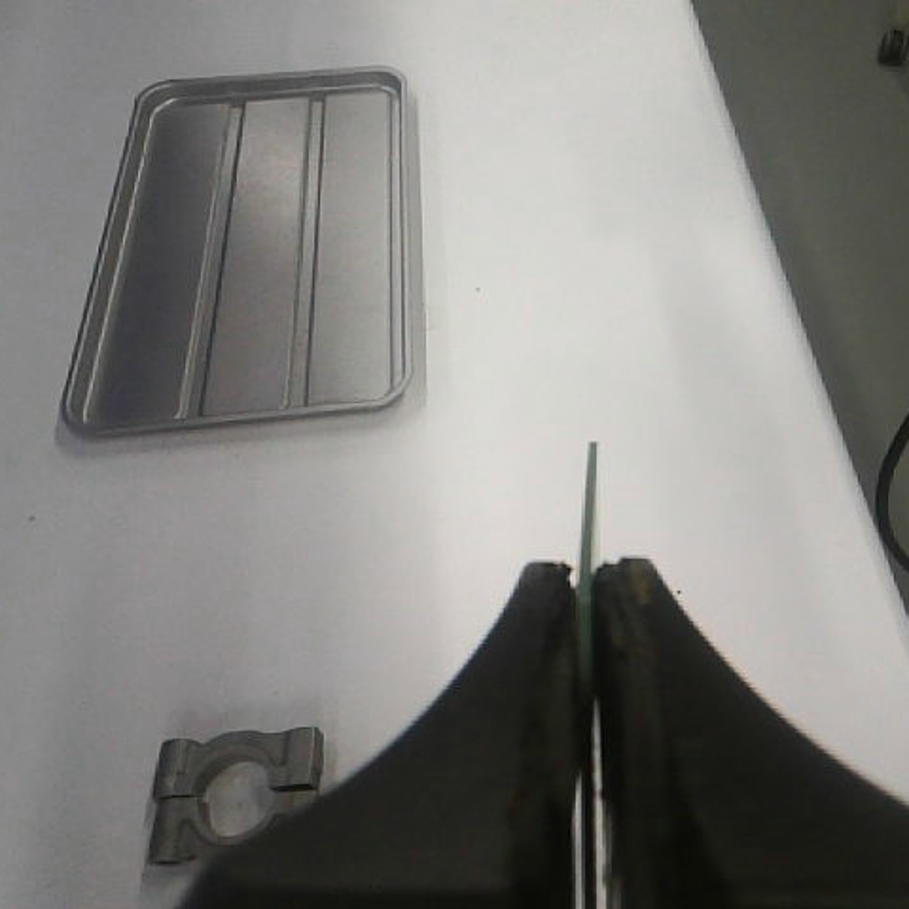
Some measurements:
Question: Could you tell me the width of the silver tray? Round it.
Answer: Approx. 6 inches.

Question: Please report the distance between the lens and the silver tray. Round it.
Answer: Approx. 18 inches.

